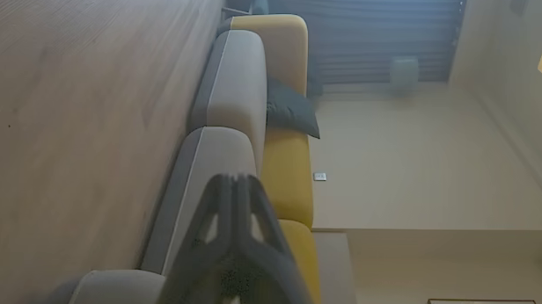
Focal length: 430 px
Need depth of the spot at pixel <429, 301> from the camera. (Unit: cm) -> approx. 271.7 cm
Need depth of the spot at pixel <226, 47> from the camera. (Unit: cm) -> approx. 269.2 cm
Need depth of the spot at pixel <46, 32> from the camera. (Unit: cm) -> approx. 88.0 cm
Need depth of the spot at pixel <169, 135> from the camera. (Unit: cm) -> approx. 182.4 cm
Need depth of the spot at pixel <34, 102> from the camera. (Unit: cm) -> approx. 83.6 cm
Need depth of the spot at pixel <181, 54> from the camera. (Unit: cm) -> approx. 204.9 cm
